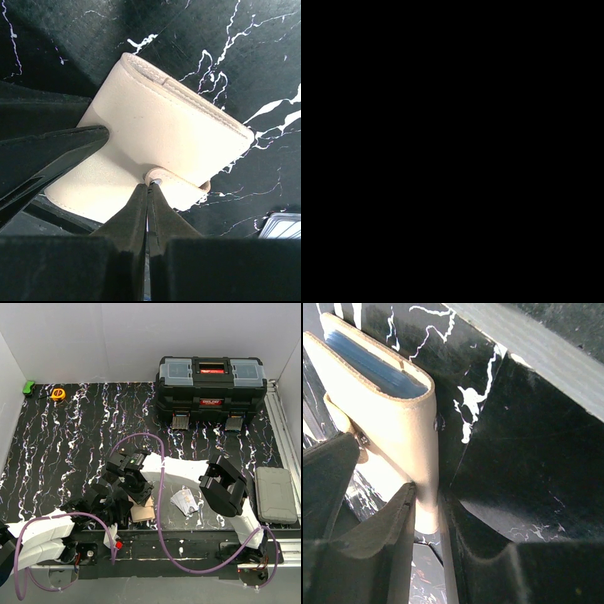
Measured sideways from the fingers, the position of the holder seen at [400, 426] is 0.9 centimeters left.
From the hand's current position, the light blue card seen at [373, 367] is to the left.
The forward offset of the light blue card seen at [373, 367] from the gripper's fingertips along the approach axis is 2.1 centimeters.
